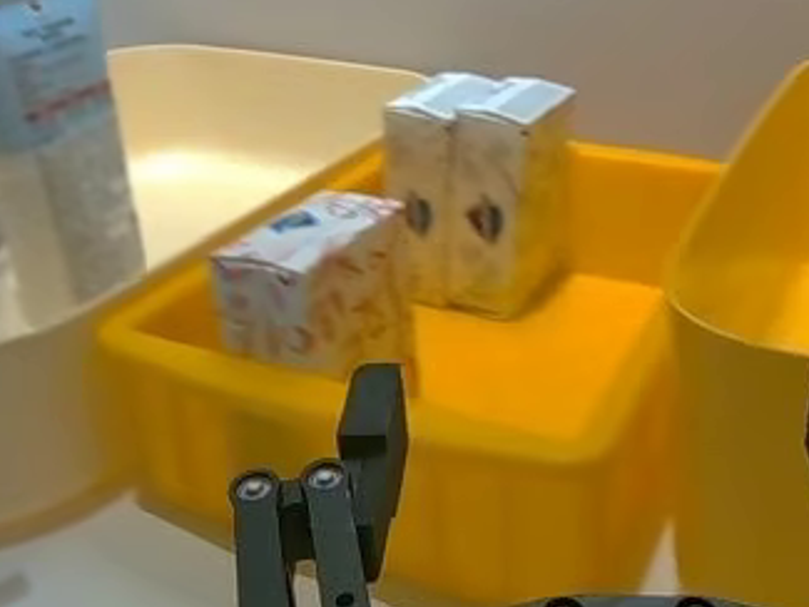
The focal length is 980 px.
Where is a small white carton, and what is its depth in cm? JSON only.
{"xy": [509, 180], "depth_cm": 43.4}
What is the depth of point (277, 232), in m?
0.316
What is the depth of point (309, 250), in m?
0.304
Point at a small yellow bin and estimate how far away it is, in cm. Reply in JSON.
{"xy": [536, 496], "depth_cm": 27.7}
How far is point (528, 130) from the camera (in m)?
0.424
